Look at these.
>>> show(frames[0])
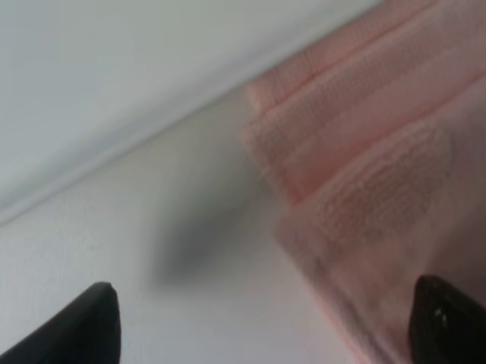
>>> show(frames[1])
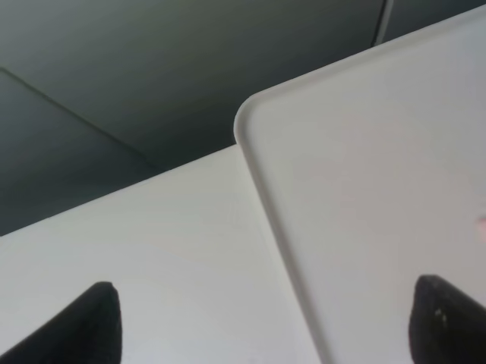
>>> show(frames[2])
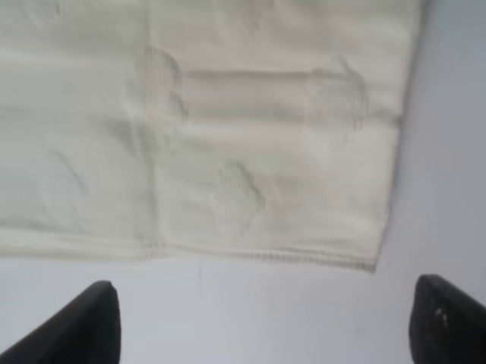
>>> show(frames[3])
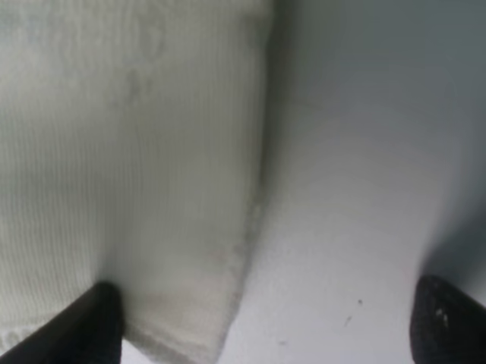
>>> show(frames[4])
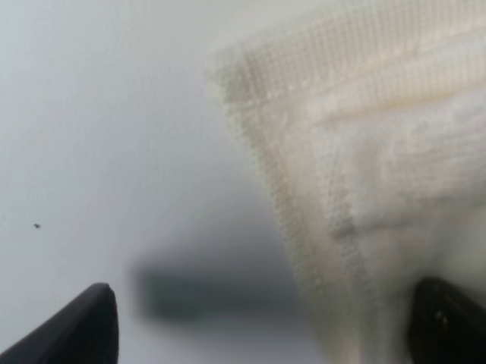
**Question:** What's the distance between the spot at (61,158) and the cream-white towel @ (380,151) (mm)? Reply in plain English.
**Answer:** About 78 mm apart.

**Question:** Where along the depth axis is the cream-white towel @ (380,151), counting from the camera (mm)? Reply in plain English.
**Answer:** 108 mm or so.

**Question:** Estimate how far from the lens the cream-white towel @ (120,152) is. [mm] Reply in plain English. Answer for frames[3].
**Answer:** 107 mm or so.

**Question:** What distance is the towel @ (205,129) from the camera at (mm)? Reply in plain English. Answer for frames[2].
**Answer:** 235 mm.

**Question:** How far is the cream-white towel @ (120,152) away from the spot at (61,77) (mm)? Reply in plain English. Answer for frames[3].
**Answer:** Straight line: 20 mm.

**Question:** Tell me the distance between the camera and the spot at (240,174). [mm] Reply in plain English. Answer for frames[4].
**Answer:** Looks like 114 mm.

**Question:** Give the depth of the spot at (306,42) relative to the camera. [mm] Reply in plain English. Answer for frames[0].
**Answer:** I'd say 125 mm.

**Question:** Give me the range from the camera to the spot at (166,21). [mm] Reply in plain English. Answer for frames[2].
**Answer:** The spot at (166,21) sits about 219 mm away.

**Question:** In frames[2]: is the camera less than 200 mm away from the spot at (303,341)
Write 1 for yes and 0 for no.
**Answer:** 0

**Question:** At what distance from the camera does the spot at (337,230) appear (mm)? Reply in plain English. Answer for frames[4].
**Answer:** 116 mm, roughly.

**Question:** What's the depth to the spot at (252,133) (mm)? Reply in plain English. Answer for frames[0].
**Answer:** The spot at (252,133) sits about 129 mm away.

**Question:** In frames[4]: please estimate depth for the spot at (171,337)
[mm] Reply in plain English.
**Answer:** It's roughly 137 mm from the lens.

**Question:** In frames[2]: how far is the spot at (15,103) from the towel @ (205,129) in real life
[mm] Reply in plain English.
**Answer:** They're about 98 mm apart.

